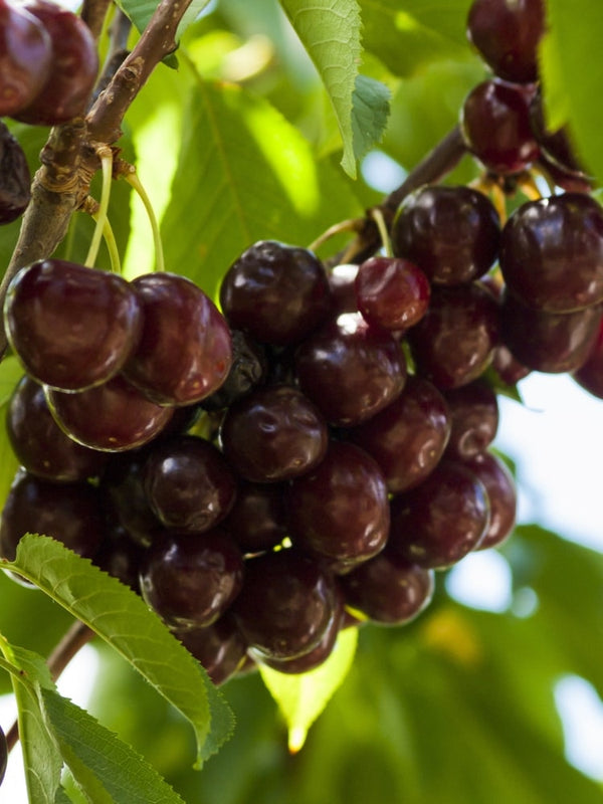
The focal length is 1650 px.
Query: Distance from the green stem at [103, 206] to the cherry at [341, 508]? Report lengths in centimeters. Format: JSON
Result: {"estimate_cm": 7.2}
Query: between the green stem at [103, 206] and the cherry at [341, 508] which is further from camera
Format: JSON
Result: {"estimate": "cherry"}
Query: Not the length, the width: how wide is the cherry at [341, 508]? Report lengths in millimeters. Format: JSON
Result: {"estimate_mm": 23}
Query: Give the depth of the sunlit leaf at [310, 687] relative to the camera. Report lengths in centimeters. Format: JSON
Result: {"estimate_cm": 35.9}
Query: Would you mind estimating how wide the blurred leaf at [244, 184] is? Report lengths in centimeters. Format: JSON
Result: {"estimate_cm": 4.1}
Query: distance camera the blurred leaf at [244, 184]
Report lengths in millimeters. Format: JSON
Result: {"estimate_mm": 370}
